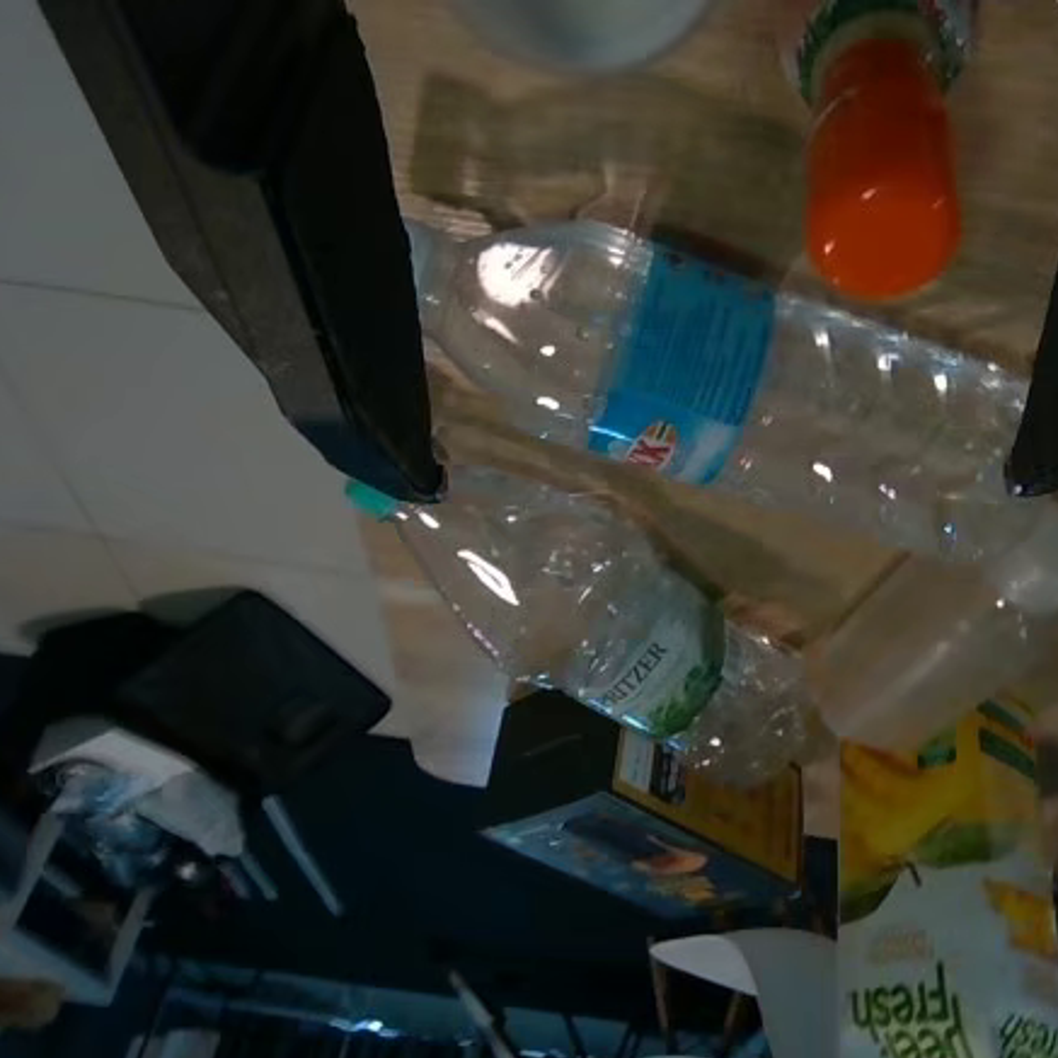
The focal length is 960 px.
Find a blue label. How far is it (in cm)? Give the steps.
Location: (698, 332)
Endpoints: (651, 467), (721, 271)
Span in pixels = √((721 - 651)² + (467 - 271)²) = 208 px
Physical span ≈ 5.3 cm
Depth = focal length · physical span / span in pixels = 960 · 5.3 / 208 = 24.5 cm
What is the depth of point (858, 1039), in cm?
36.1
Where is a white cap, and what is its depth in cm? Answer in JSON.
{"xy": [1042, 575], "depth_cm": 29.8}
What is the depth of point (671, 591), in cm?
35.8
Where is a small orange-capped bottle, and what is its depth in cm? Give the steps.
Location: (875, 61)
Endpoints: (809, 150), (952, 150)
Span in pixels = 952 - 809 = 143 px
Physical span ≈ 2.6 cm
Depth = focal length · physical span / span in pixels = 960 · 2.6 / 143 = 17.5 cm
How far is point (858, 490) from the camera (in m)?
0.266
